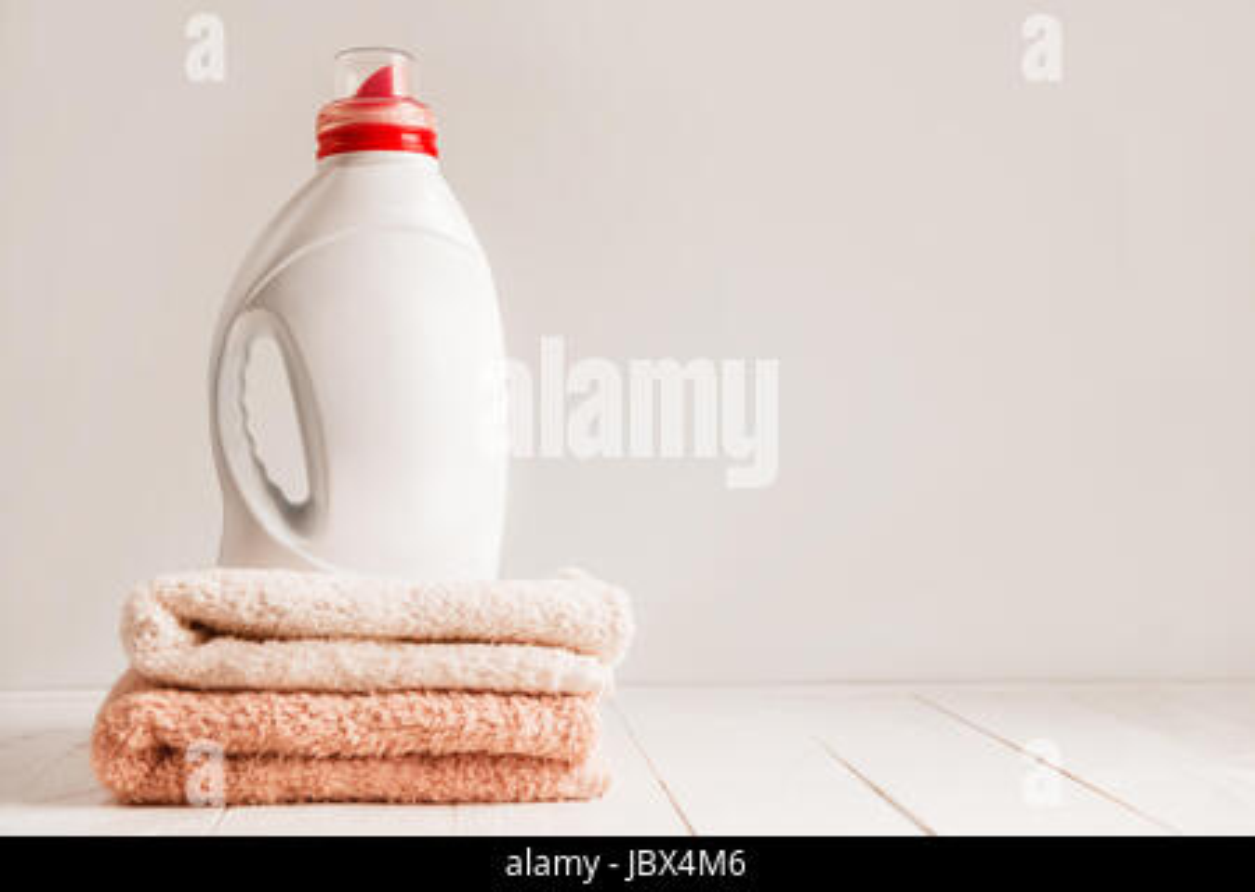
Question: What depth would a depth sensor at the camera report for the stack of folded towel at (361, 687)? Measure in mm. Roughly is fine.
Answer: 1107

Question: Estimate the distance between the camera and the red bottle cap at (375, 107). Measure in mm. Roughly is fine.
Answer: 1256

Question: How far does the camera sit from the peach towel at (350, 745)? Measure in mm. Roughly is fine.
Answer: 1104

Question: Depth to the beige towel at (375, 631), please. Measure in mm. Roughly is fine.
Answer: 1115

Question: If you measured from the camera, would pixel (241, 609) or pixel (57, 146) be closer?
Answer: pixel (241, 609)

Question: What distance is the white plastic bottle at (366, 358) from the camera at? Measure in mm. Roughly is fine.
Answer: 1218

